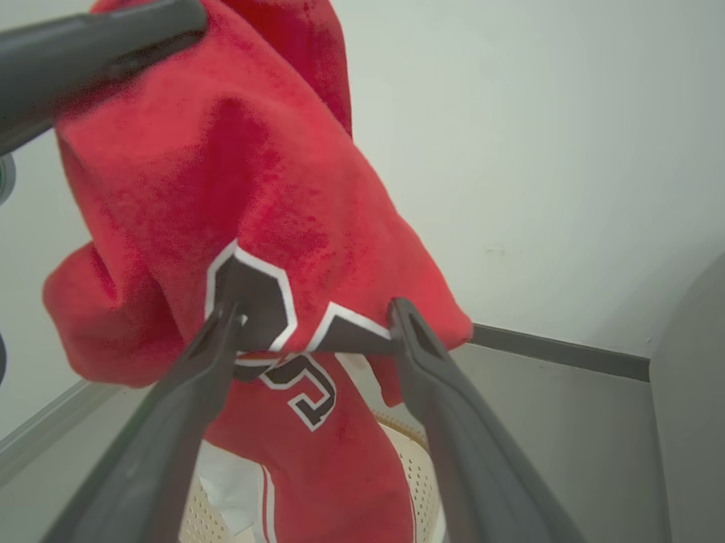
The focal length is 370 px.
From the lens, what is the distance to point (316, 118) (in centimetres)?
10.5

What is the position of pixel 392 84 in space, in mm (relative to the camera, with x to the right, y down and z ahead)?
(44, -279, 571)

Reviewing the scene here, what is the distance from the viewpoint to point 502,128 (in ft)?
1.745

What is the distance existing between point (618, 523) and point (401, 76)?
67.2 cm

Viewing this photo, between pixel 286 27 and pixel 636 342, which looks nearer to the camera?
pixel 286 27

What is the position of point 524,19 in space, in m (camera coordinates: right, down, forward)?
(0.191, -0.298, 0.462)

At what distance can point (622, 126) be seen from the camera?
0.468 metres

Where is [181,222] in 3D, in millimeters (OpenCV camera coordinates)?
(-49, -13, 97)

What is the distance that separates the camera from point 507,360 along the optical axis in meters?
0.706

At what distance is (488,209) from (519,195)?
4.8cm

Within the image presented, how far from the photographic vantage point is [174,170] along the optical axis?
9.2cm

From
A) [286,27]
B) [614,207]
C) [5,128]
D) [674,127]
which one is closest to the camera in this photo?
[5,128]

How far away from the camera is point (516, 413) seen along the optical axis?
1.993ft

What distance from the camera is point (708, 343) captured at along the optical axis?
0.459 m

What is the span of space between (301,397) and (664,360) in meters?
0.673

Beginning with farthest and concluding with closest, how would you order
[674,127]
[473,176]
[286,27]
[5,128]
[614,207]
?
[473,176], [614,207], [674,127], [286,27], [5,128]

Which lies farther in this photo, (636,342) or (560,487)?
(636,342)

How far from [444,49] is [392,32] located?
7.9cm

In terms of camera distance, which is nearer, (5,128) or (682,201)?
(5,128)

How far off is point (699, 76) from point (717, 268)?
237 millimetres

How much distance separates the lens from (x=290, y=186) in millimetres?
100

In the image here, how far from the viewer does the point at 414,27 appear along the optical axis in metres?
0.521

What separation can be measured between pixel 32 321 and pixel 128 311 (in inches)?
27.52
